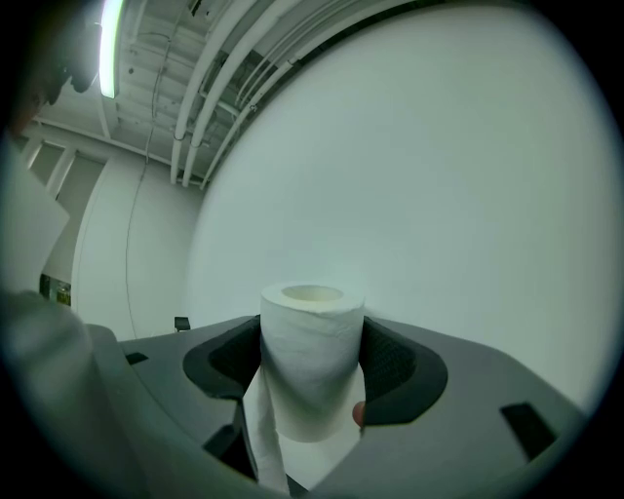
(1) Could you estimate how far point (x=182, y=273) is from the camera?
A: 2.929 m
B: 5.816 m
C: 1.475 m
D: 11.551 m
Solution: C
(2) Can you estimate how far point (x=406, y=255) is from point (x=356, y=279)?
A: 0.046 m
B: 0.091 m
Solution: A
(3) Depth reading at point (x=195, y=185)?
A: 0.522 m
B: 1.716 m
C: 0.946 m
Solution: B
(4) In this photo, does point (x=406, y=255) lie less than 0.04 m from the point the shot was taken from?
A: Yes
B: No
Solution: B
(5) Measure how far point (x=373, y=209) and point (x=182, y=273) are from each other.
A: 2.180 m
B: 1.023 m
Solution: A
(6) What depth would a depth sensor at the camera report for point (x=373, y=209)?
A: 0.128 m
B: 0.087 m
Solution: A
